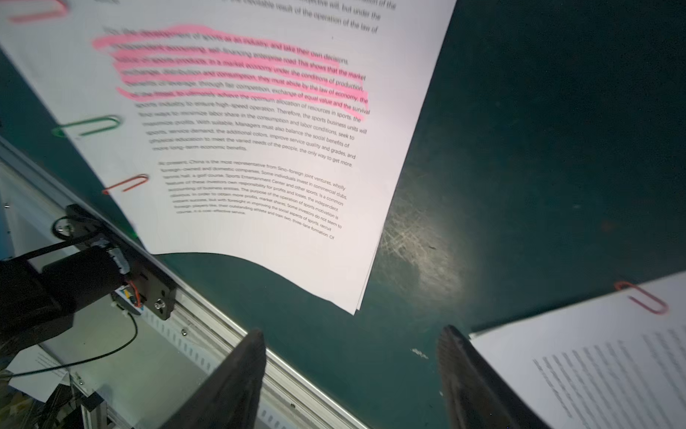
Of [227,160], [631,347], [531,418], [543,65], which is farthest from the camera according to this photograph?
[227,160]

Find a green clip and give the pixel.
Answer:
(88, 127)

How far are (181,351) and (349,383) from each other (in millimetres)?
280

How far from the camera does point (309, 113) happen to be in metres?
0.188

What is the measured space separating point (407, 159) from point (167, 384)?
545mm

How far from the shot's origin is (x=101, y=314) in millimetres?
461

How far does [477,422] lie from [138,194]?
37.3cm

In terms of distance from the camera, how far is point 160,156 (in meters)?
0.266

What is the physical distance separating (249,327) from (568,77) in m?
0.354

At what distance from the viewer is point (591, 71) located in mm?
124

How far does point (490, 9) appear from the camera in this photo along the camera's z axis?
130mm

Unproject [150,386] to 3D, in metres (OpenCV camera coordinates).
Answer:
(-0.355, 0.295, 0.485)

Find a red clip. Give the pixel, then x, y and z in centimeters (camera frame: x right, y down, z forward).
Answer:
[126,182], at (-26.0, -3.6, 30.4)

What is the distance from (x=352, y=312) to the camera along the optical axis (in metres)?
0.239

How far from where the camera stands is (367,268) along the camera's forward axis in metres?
0.216

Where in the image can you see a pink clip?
(36, 7)

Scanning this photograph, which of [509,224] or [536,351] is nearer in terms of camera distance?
[509,224]

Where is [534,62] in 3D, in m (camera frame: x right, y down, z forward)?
(0.105, -0.077, 0.131)

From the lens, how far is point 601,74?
123 millimetres
